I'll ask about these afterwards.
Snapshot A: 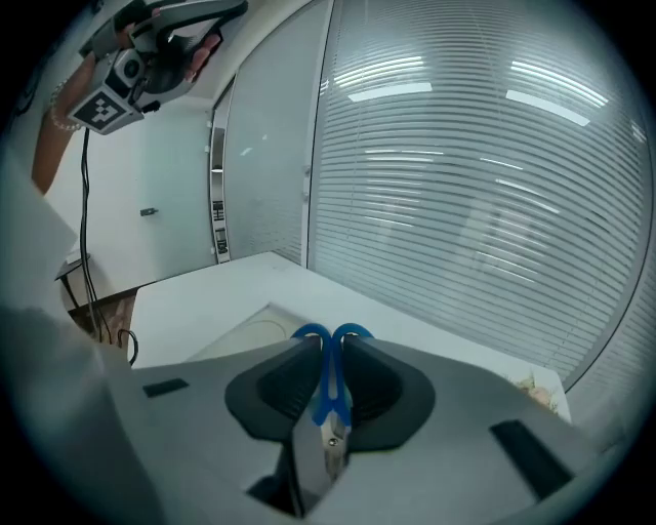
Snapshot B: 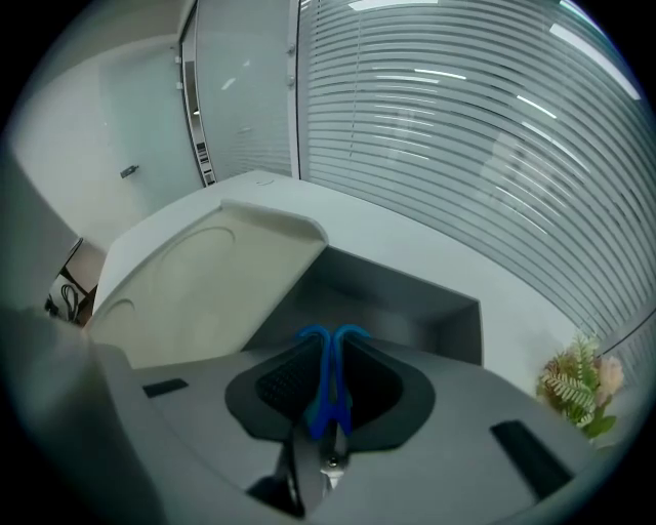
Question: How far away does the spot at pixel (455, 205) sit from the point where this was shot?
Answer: Estimated at 26.5 cm.

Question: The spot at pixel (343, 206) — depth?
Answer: I'd estimate 33.7 cm.

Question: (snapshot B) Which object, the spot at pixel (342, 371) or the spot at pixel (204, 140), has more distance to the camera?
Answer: the spot at pixel (204, 140)

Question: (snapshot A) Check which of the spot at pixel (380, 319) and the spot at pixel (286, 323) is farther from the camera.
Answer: The more distant is the spot at pixel (380, 319).

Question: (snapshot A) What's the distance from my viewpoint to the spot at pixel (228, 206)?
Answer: It's about 110.2 cm away.

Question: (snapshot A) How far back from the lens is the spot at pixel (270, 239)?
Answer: Somewhere near 79.6 cm.

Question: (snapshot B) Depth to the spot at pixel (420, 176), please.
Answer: It's 28.2 cm away.

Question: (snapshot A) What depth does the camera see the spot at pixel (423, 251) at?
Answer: Approximately 38.3 cm.

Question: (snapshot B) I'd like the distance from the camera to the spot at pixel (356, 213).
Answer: Estimated at 31.6 cm.

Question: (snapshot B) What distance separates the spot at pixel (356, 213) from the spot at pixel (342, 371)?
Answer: It comes to 28.6 cm.

